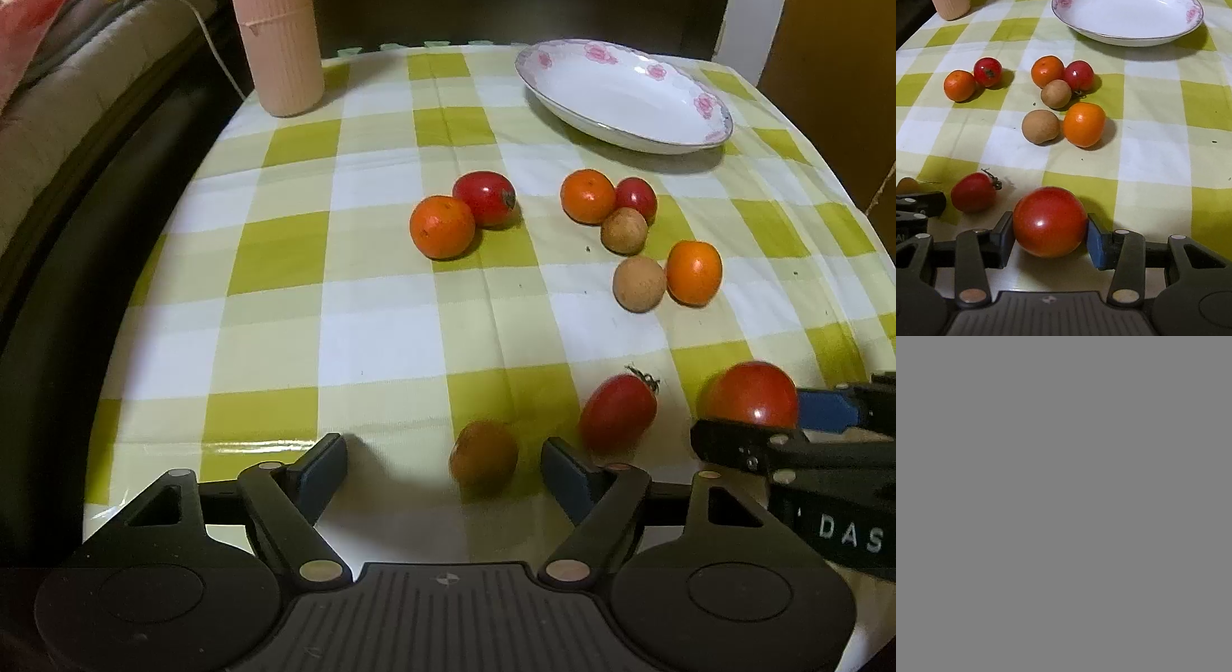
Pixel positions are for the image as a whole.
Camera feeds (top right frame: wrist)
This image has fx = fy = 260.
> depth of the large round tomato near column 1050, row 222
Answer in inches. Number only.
4.7
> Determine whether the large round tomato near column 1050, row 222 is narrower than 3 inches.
Yes
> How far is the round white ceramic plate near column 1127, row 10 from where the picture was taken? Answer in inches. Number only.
11.1
